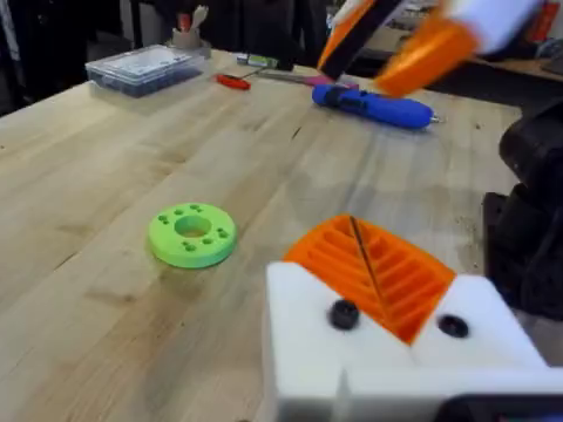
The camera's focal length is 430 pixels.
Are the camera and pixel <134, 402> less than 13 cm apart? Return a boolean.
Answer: False
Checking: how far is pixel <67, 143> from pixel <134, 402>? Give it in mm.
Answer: Roughly 427 mm.
